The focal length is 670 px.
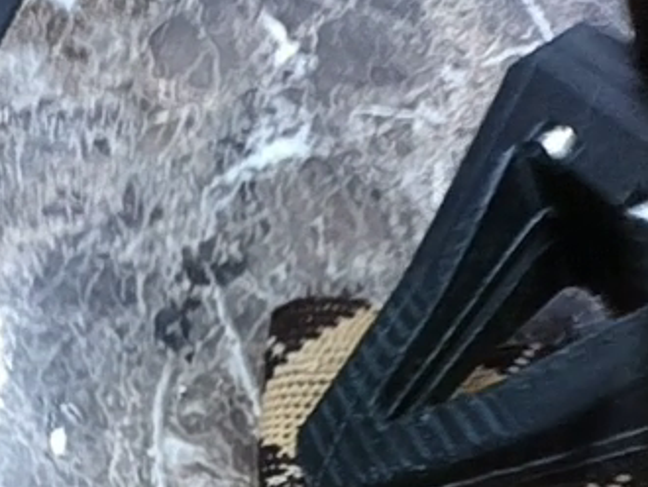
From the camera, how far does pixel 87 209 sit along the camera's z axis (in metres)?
0.145

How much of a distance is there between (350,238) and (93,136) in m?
0.068

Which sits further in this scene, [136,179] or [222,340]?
[136,179]

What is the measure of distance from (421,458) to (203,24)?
154 millimetres

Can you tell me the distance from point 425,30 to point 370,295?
0.119 metres

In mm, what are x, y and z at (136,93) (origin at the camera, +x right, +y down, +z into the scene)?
(-50, -40, 172)

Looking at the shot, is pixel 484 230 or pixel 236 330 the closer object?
pixel 484 230

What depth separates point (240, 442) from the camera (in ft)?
0.393

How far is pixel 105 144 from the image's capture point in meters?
0.158

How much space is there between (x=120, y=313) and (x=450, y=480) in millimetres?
74

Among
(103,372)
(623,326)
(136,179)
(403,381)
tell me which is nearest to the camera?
(623,326)

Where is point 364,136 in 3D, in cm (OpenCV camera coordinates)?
(1.1, -2.9, 18.1)

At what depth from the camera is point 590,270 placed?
0.110 meters

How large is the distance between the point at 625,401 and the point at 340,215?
0.094 m

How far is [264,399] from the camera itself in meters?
0.115

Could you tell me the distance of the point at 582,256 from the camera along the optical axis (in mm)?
109

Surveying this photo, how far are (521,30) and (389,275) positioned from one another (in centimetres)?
14.3

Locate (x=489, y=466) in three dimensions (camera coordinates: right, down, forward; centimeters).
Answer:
(2.3, 3.1, 8.7)

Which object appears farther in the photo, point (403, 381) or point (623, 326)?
point (403, 381)

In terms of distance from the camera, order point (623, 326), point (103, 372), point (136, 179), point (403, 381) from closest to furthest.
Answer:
point (623, 326) < point (403, 381) < point (103, 372) < point (136, 179)

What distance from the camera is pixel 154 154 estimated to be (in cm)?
15.9

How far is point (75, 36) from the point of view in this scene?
0.596 ft

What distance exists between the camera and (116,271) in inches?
5.37
